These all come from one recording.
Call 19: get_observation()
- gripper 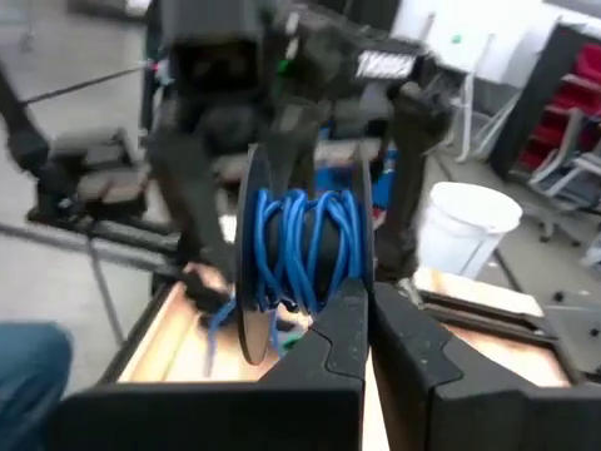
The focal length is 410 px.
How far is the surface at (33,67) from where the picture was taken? It's roughly 3.58 m from the lens.
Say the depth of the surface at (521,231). Roughly 3.31 m.
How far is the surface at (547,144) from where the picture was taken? It's roughly 3.99 m from the lens.
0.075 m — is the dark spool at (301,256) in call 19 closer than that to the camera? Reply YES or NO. NO
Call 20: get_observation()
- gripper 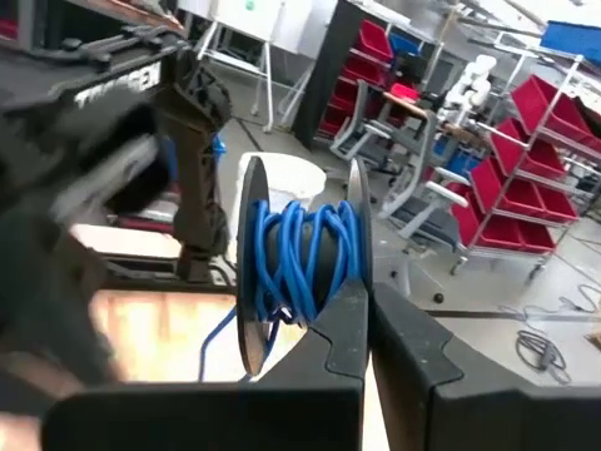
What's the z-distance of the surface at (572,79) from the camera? I'd estimate 2.67 m.
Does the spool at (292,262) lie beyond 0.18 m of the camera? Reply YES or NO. NO
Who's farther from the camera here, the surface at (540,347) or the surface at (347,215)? That would be the surface at (540,347).
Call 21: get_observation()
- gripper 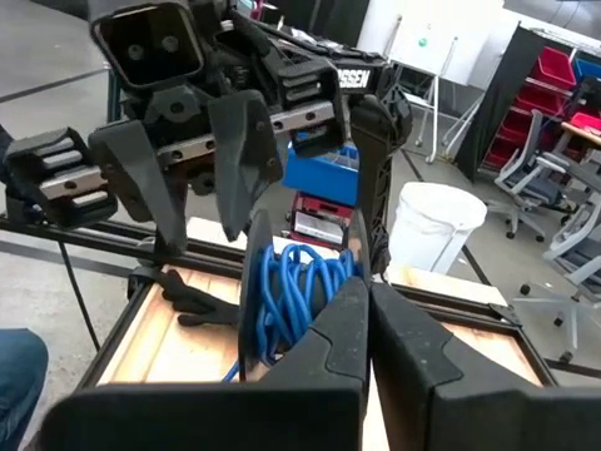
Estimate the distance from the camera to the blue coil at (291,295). I'd estimate 0.11 m.
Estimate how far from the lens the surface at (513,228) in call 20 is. Estimated at 3.26 m.
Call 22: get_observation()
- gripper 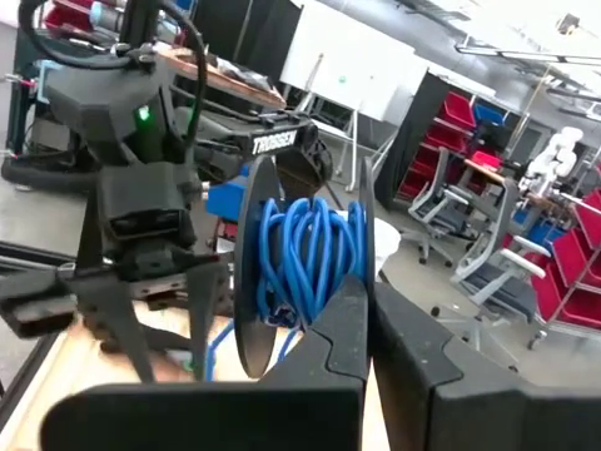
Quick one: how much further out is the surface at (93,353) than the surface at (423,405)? Approximately 0.56 m.
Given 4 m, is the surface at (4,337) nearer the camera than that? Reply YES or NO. YES
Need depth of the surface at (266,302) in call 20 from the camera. 0.11 m, roughly.
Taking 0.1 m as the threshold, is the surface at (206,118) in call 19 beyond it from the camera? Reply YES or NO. YES
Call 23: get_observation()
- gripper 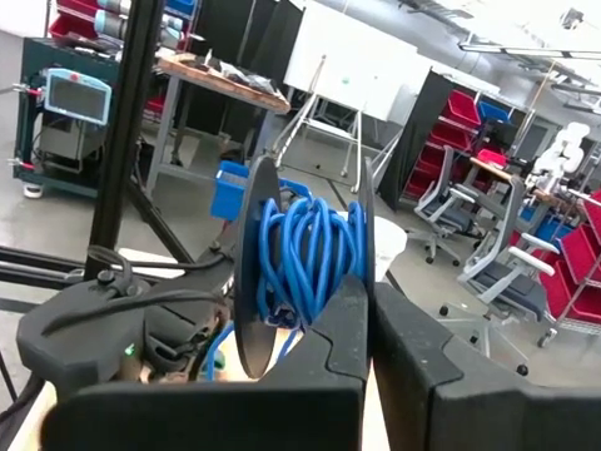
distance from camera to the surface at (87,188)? I'd say 2.50 m.
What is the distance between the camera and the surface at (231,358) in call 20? Maybe 0.61 m.
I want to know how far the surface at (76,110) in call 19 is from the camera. 3.05 m from the camera.
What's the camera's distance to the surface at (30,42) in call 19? Its depth is about 4.08 m.
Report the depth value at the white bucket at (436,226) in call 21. 1.83 m or so.
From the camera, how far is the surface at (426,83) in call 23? Somewhere near 4.62 m.
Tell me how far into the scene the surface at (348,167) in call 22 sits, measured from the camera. It's 5.38 m away.
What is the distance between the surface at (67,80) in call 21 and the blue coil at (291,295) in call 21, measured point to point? 4.38 m or so.
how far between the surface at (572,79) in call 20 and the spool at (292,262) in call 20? Straight line: 3.35 m.
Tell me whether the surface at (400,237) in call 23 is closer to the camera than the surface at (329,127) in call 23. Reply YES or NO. YES
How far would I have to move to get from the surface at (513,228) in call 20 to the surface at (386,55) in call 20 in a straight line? 2.39 m or so.
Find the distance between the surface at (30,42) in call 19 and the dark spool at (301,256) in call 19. Straight line: 5.07 m.
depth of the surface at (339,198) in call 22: The surface at (339,198) in call 22 sits about 4.72 m away.
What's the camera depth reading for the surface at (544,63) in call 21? Somewhere near 4.05 m.
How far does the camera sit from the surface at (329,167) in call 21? I'd estimate 2.08 m.
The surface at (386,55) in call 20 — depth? The depth is 4.43 m.
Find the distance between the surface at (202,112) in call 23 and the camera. Roughly 3.41 m from the viewpoint.
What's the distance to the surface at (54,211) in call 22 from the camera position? The camera is 2.34 m from the surface at (54,211) in call 22.
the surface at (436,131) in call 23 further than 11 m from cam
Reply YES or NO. NO
